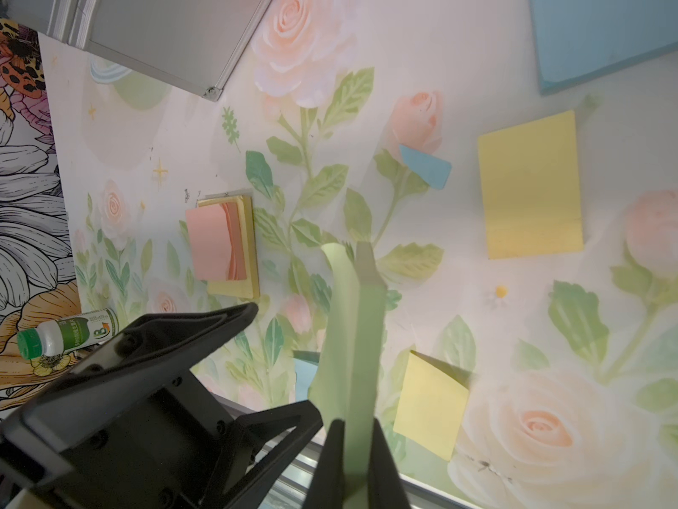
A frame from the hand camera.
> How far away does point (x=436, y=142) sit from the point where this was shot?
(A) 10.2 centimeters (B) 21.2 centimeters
(B) 21.2 centimeters
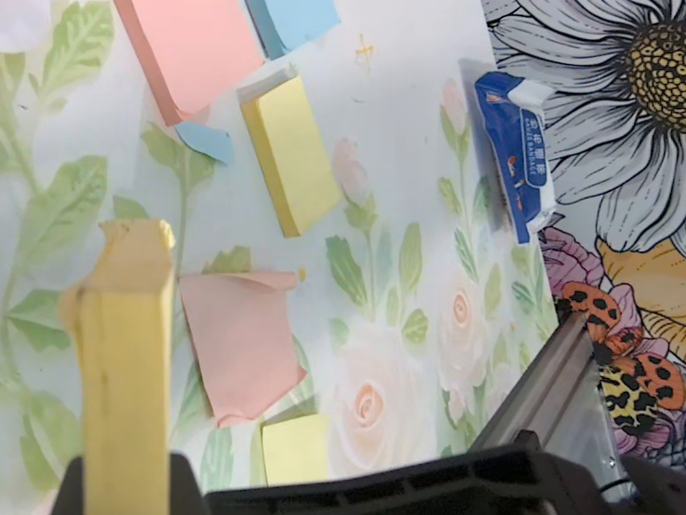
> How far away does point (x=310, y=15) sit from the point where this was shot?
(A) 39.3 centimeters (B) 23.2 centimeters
(A) 39.3 centimeters
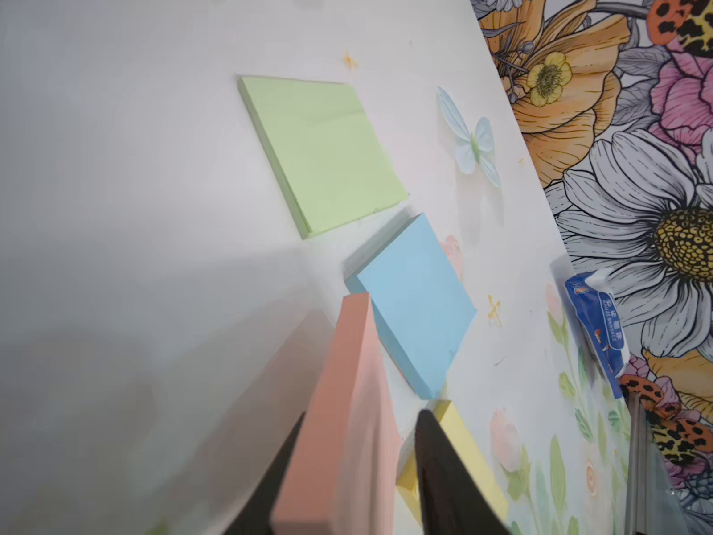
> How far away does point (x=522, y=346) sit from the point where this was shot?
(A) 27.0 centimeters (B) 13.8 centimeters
(A) 27.0 centimeters
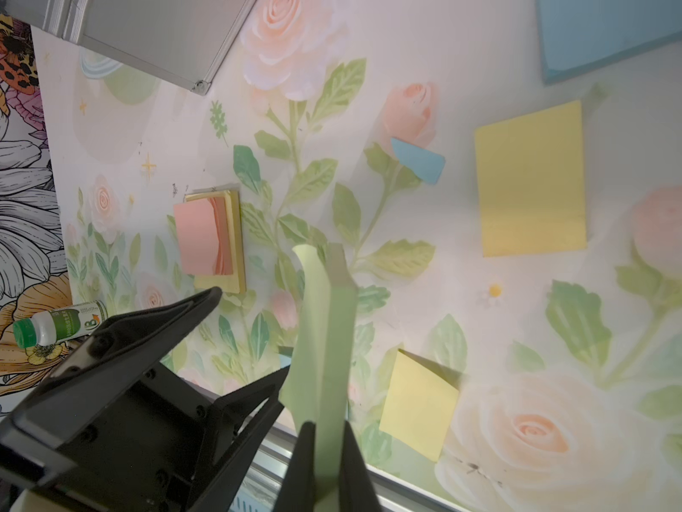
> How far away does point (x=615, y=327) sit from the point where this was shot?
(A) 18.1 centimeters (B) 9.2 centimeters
(A) 18.1 centimeters
